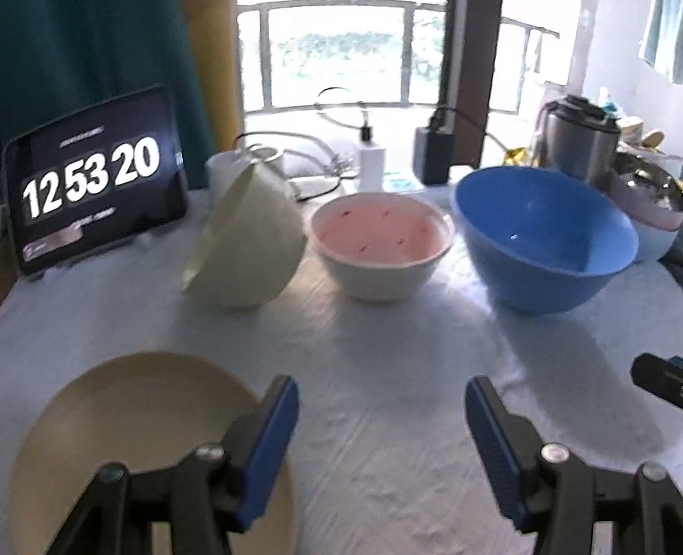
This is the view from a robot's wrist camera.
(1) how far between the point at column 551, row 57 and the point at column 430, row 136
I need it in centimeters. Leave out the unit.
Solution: 211.7
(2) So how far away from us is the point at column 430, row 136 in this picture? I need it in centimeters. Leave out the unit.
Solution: 37.8
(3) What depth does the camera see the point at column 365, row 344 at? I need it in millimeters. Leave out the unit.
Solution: 262
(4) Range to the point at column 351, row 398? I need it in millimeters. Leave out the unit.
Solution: 227
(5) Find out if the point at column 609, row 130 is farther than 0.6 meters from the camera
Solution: nope
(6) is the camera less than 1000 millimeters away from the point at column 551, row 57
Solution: nope
